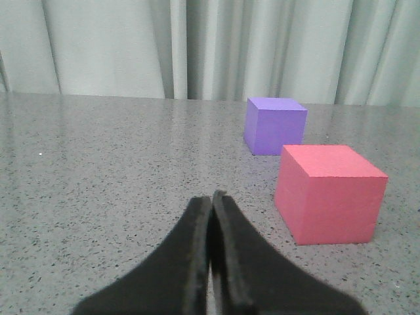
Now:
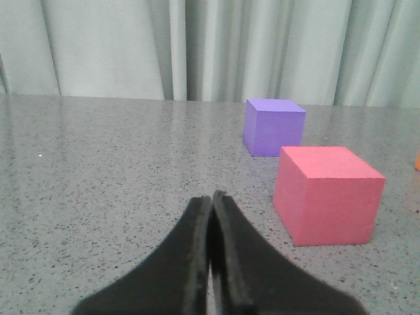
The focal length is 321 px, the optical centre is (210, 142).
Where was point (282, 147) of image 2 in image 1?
[283, 146]
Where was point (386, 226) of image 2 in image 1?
[388, 224]
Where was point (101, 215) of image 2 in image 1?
[101, 213]
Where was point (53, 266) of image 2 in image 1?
[53, 265]
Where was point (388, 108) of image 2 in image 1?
[389, 107]
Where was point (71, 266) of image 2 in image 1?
[71, 265]
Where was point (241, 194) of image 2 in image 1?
[242, 193]
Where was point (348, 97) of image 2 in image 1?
[349, 96]
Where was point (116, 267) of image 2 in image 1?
[117, 265]
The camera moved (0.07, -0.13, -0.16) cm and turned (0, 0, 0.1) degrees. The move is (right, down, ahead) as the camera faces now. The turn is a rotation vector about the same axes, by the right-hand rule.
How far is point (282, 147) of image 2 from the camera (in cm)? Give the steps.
Same point in image 1: (283, 146)
Lens distortion: small
With the camera's turn undone = (283, 146) rotated by (0, 0, -0.1) degrees = (283, 146)
Parallax in x = 283 - 282 = 1 px, too small to triangulate
Depth ≈ 28.0 cm
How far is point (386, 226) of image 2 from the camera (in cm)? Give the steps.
Same point in image 1: (388, 224)
Lens distortion: small
With the camera's turn undone = (388, 224) rotated by (0, 0, -0.1) degrees = (388, 224)
Parallax in x = 388 - 386 = 2 px, too small to triangulate
Depth ≈ 28.0 cm
